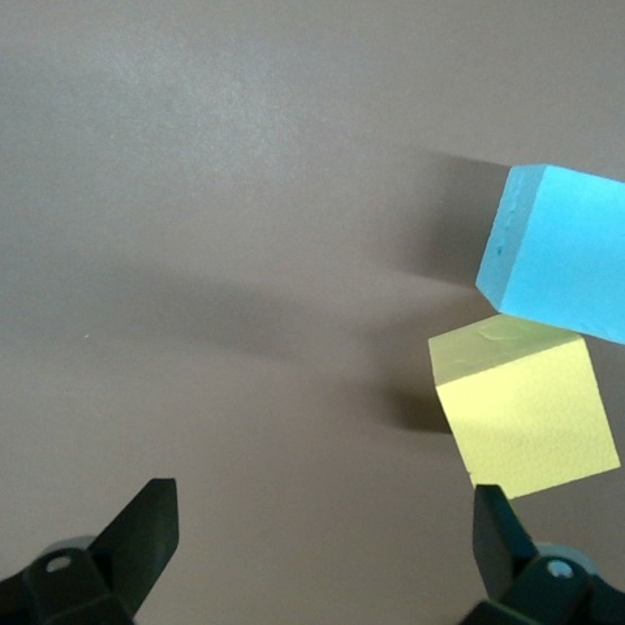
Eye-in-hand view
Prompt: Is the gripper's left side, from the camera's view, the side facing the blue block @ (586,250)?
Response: No.

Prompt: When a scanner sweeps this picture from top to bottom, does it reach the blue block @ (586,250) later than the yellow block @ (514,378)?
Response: No.

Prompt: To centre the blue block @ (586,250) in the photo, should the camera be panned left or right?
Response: Right.

